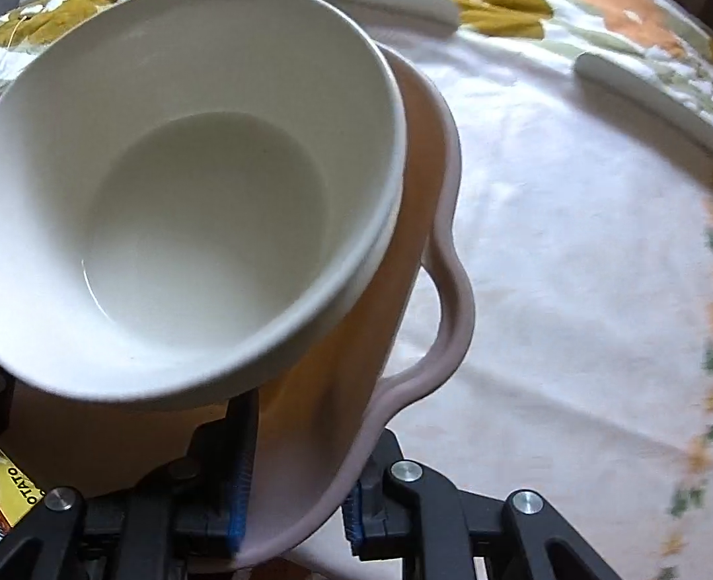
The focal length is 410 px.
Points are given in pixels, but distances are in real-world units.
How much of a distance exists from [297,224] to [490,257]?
0.142 meters

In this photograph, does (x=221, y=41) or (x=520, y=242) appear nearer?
(x=221, y=41)

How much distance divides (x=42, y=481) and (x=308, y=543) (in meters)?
0.137

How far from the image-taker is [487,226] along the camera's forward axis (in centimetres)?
23.3

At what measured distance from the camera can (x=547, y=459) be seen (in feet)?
0.619

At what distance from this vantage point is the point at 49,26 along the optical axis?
505mm

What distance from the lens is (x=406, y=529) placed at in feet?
0.231

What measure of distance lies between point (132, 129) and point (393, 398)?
0.430 feet

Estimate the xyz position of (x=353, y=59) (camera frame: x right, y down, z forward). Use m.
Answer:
(0.001, -0.063, 0.098)

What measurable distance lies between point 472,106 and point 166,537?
29.8 centimetres

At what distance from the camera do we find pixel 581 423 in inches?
7.64

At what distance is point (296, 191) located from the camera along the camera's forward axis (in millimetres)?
125

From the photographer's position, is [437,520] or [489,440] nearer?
[437,520]

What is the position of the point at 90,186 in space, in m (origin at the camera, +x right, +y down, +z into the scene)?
(-0.098, -0.039, 0.123)

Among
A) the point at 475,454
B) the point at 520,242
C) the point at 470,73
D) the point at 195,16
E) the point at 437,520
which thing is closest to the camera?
the point at 437,520

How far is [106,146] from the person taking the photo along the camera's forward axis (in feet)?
0.406

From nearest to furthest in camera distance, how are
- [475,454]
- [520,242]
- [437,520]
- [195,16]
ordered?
1. [437,520]
2. [195,16]
3. [475,454]
4. [520,242]

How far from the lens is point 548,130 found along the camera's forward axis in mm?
258

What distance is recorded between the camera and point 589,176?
0.805 feet

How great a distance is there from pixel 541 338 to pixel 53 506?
0.743 ft

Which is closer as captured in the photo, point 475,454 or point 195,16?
point 195,16

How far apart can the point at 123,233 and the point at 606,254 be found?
10.44 inches

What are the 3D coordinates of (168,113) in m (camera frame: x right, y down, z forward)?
(-0.069, -0.068, 0.131)
